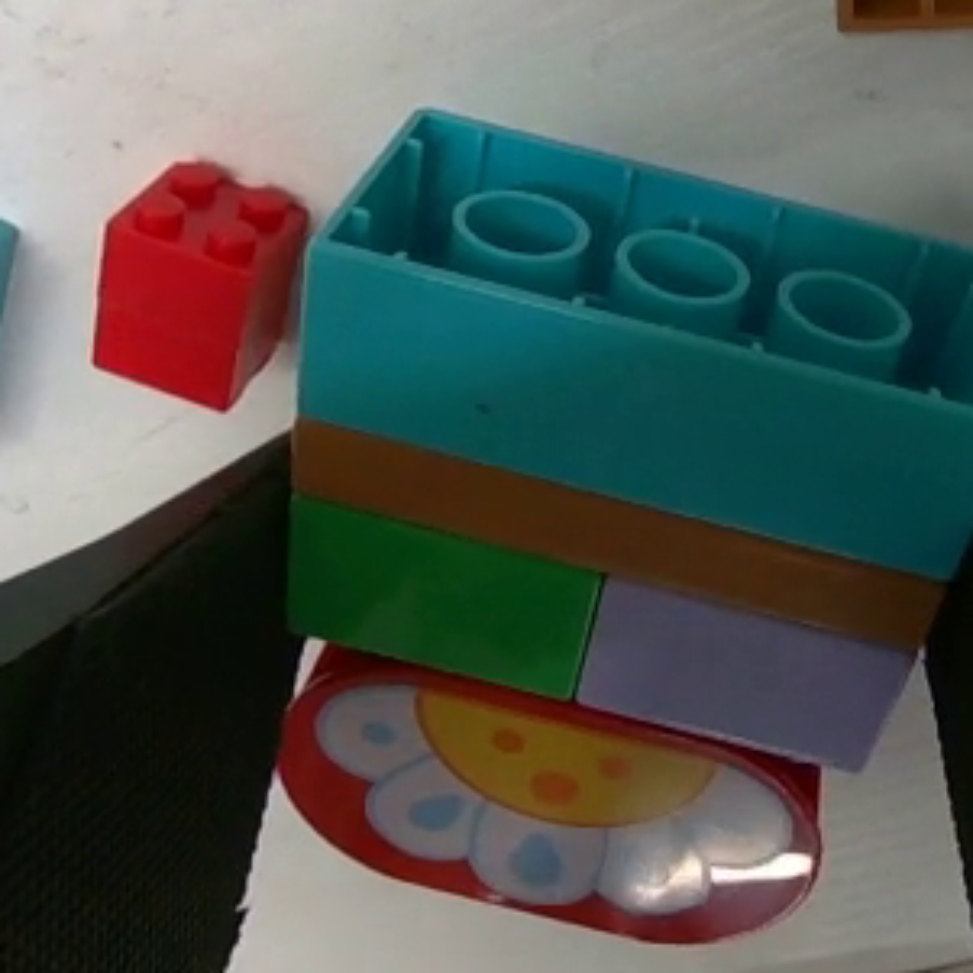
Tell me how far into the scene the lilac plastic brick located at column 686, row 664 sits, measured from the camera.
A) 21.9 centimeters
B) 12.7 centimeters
B
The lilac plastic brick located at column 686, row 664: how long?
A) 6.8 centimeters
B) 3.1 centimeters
B
